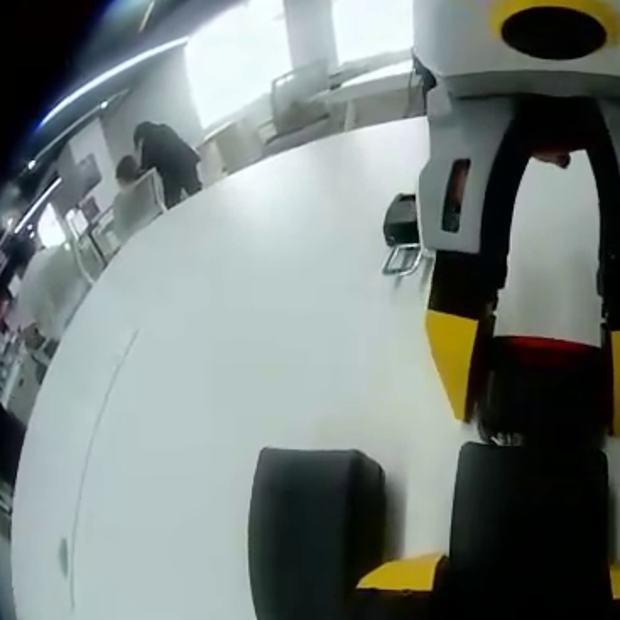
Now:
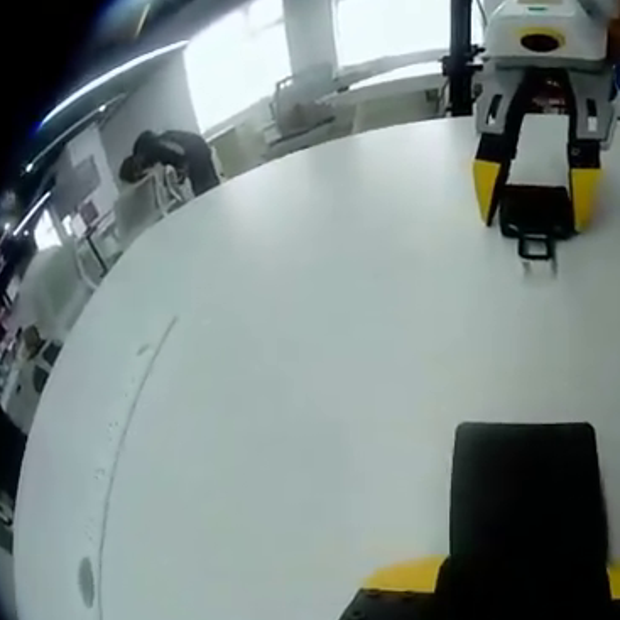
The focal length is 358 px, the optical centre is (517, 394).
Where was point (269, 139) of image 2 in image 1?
[265, 136]
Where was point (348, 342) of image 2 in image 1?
[237, 356]
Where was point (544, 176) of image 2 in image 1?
hidden
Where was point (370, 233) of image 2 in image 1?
[284, 249]
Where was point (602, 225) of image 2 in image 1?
hidden
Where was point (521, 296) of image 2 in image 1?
[377, 308]
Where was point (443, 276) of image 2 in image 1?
[321, 290]
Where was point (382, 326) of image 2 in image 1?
[262, 342]
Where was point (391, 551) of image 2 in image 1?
[229, 537]
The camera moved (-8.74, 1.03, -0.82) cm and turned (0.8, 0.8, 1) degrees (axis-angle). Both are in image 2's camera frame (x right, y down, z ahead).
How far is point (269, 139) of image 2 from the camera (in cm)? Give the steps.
In image 1: (265, 136)
Lens distortion: too large to triangulate
Estimated depth ≈ 154.7 cm
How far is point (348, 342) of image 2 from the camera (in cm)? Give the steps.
In image 1: (237, 356)
Lens distortion: too large to triangulate
Estimated depth ≈ 18.2 cm
